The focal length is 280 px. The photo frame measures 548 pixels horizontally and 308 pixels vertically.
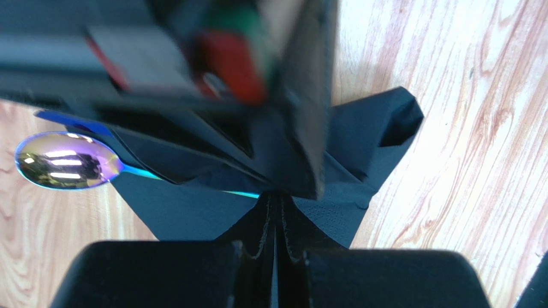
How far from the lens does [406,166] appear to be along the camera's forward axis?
0.540 ft

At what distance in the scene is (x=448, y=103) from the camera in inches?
5.93

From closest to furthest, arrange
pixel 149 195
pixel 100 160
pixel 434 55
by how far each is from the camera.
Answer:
1. pixel 434 55
2. pixel 100 160
3. pixel 149 195

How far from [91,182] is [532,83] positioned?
25.5 centimetres

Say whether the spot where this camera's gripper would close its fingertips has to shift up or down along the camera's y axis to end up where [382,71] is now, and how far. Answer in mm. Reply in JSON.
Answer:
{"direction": "up", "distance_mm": 65}

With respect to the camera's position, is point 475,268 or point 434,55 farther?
point 475,268

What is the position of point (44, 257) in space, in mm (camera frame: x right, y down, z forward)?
(-187, 81, 221)

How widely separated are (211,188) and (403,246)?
0.132 meters

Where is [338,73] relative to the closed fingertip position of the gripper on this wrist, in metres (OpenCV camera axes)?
(0.034, -0.064, 0.002)

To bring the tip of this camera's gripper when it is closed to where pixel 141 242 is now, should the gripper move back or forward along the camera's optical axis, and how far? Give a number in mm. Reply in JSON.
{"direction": "back", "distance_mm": 116}

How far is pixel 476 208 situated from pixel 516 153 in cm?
3.8

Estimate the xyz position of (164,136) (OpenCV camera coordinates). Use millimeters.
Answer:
(-34, -6, 84)

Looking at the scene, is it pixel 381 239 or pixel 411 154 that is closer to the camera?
pixel 411 154

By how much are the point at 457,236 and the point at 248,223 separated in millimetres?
153

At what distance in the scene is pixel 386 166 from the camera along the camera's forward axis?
161 millimetres

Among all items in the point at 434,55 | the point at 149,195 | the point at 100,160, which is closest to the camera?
the point at 434,55

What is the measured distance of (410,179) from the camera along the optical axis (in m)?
0.166

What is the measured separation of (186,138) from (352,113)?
3.88 inches

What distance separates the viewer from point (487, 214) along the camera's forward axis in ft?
0.552

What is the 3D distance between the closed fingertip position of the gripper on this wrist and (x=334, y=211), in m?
0.050

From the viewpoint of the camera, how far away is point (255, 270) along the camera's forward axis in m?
0.043

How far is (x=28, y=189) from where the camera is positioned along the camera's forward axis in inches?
7.91

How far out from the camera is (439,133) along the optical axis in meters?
0.156

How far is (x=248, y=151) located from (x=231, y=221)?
11.2 centimetres

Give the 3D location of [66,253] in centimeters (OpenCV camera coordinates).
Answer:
(-16.7, 7.6, 21.7)

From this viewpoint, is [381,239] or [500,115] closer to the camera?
[500,115]

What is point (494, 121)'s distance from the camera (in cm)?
15.1
